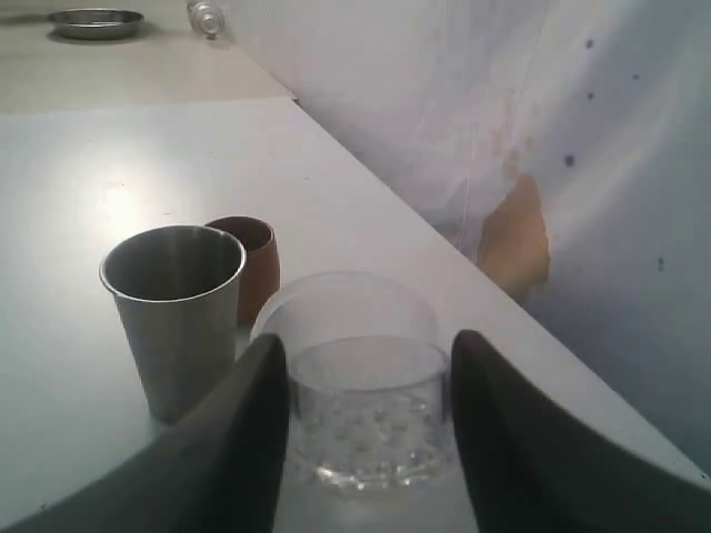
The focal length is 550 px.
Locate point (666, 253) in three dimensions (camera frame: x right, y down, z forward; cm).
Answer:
(25.9, 1.1, 46.0)

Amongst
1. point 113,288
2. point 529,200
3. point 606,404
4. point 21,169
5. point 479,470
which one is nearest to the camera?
point 479,470

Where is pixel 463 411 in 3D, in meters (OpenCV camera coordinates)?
(0.021, 0.032, 0.105)

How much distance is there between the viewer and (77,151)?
2.664 feet

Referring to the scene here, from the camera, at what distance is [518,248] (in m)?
0.62

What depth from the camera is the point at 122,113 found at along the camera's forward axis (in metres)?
0.97

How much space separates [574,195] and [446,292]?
0.16m

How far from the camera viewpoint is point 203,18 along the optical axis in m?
1.52

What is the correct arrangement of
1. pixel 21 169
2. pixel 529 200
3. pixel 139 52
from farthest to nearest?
1. pixel 139 52
2. pixel 21 169
3. pixel 529 200

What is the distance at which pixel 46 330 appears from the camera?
1.544ft

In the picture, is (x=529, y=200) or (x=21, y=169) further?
(x=21, y=169)

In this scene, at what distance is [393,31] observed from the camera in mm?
782

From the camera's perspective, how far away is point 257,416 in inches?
3.56

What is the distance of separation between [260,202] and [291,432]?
0.61 metres

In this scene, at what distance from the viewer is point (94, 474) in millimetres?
357

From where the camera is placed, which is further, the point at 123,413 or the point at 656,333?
the point at 656,333

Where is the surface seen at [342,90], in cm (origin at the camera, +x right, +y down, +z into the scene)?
(-2.1, -26.3, 95.9)

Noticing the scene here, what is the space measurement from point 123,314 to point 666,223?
42.1 centimetres

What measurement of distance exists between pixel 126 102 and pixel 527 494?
3.620 feet

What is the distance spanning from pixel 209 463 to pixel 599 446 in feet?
0.17

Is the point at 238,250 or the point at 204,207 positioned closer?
the point at 238,250

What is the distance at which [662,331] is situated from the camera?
1.552 ft

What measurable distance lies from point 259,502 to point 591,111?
50.2 cm
